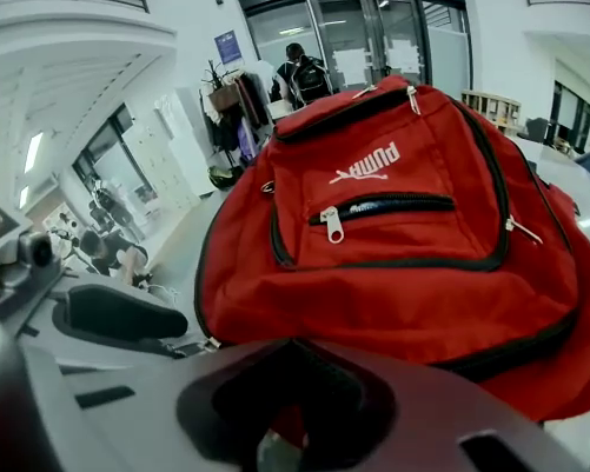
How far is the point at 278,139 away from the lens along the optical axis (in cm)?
24.1

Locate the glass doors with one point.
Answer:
(362, 33)

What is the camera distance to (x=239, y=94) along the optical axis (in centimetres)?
177.7

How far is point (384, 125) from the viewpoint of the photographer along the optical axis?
0.559 feet

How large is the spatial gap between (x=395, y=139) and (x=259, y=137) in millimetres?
2479

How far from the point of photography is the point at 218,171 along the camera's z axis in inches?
95.93

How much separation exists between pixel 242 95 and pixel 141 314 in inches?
99.84

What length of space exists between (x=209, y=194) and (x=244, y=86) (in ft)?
5.37

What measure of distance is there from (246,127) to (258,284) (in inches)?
95.54

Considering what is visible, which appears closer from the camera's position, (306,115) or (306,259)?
(306,259)

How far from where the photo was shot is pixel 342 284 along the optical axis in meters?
0.10

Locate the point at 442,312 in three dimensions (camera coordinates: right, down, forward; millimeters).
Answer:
(81, 40, 75)

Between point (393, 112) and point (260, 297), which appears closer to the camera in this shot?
point (260, 297)

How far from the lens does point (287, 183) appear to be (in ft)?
0.67

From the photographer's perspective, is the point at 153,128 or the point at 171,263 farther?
the point at 153,128

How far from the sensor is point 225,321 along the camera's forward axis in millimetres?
99

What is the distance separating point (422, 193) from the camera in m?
0.13

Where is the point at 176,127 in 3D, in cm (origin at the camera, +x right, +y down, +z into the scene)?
(-167.4, -156.9, 204.5)
